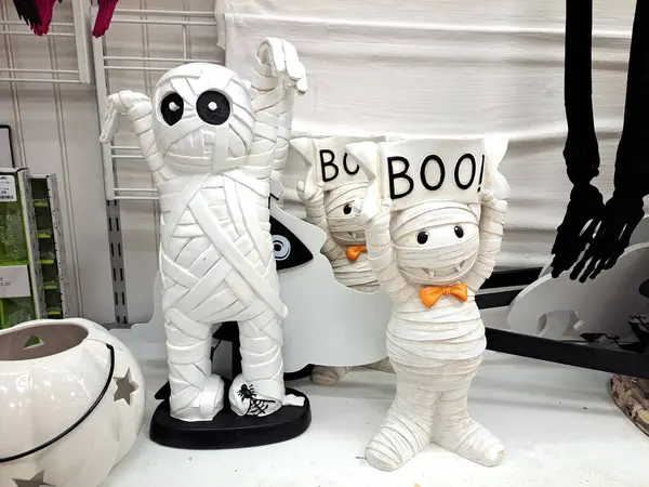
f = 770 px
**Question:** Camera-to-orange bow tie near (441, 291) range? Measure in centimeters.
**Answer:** 77.7 cm.

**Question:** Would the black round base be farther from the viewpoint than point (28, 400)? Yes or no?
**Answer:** Yes.

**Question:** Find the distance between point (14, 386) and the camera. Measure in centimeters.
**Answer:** 68.3 cm.

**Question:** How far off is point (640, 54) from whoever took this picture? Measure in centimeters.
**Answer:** 83.1 cm.

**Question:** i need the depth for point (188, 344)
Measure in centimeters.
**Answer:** 82.1 cm.

